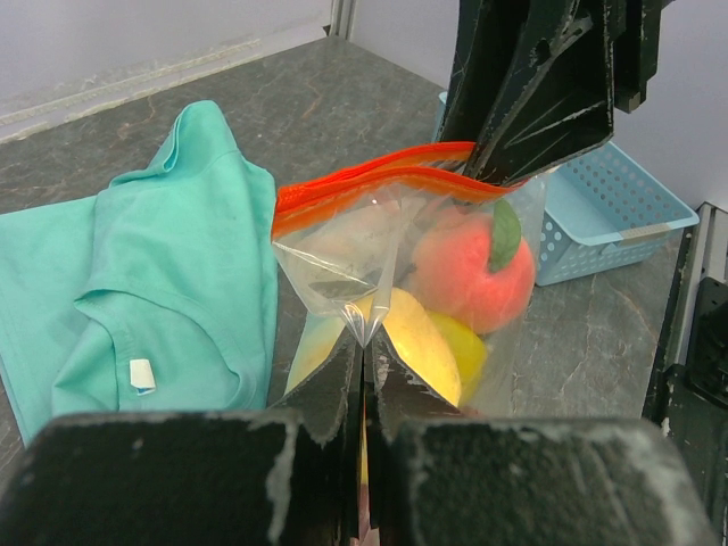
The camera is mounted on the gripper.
nearest to cam (the point at <137, 139>|the point at <446, 118>): point at <446, 118>
depth of the point at <601, 92> (mm): 193
deeper of the point at <101, 168> and the point at <69, 382>: point at <101, 168>
farther from camera (the point at <333, 31> vs the point at <441, 274>): point at <333, 31>
